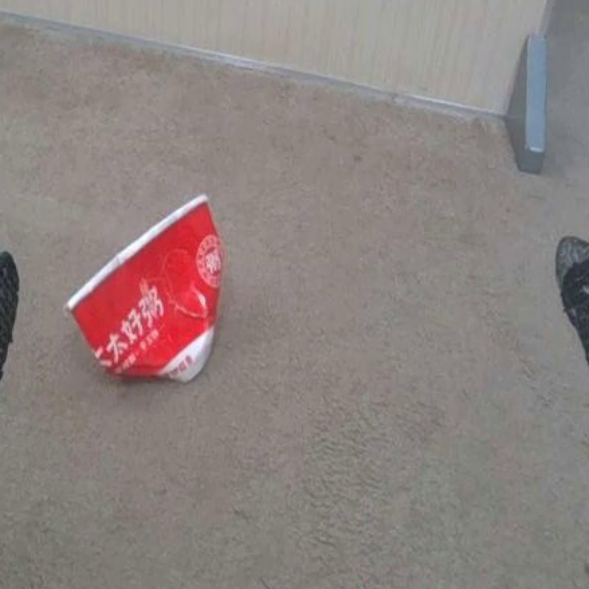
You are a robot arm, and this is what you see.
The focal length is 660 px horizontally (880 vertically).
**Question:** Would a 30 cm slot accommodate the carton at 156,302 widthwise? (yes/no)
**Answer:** Yes.

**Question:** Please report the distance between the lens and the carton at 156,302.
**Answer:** 58.2 cm.

